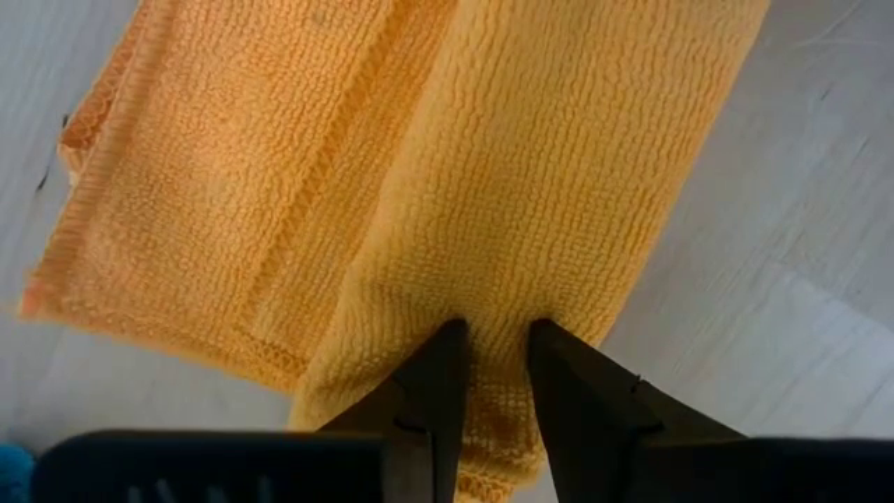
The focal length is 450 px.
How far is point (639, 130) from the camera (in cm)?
10.1
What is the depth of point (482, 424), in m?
0.11
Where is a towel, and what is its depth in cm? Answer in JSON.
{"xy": [370, 168], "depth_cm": 11.4}
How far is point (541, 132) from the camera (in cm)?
10.1
